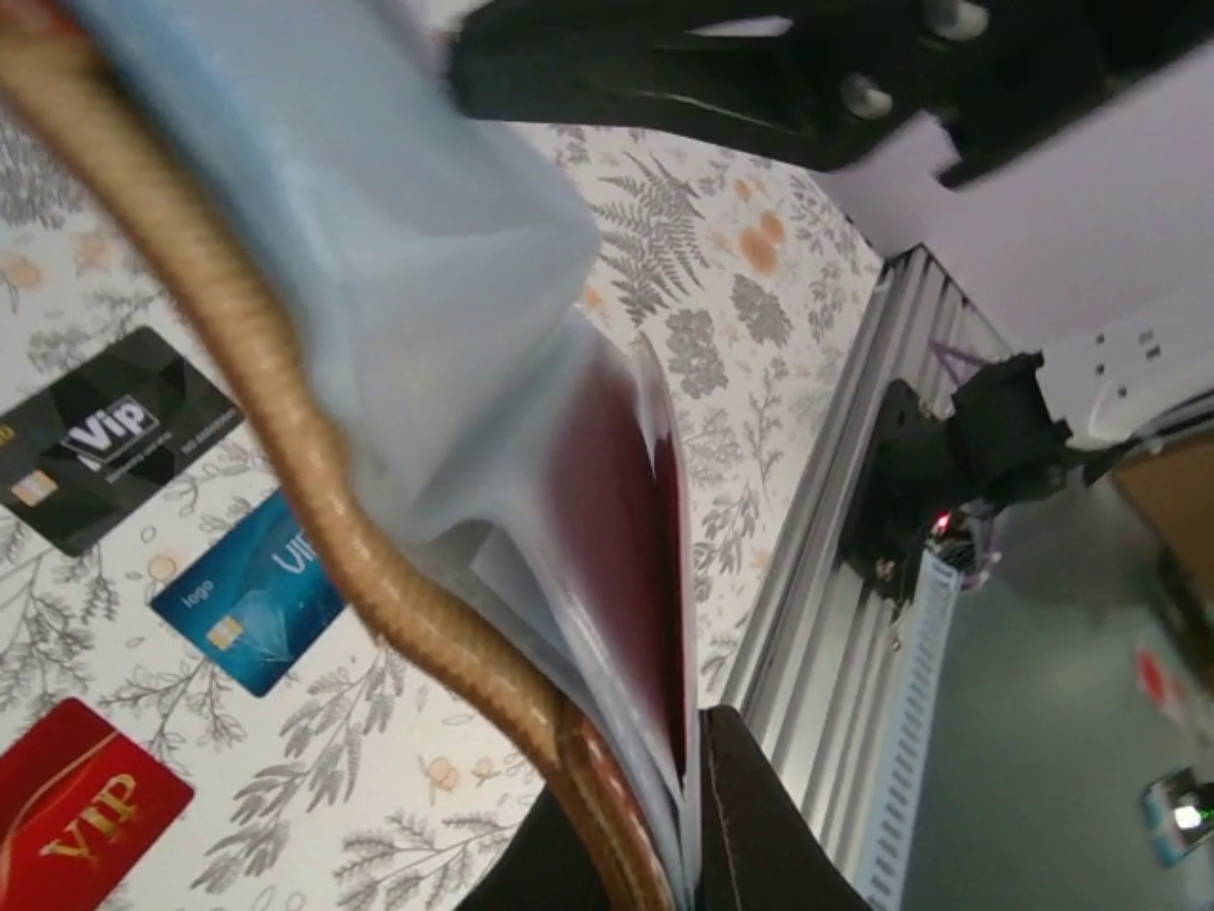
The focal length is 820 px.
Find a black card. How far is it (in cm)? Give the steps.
Location: (74, 456)
Edges: (8, 507), (187, 361)
Apparent size = sqrt((187 - 8)^2 + (507 - 361)^2) = 231 px
Real size: about 8.3 cm
Depth = focal length * real size / apparent size = 820 * 8.3 / 231 = 29.5 cm
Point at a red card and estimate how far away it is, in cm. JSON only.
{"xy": [46, 830], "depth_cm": 25.4}
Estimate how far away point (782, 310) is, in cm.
62.6
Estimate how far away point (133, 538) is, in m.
0.299
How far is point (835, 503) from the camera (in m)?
0.575
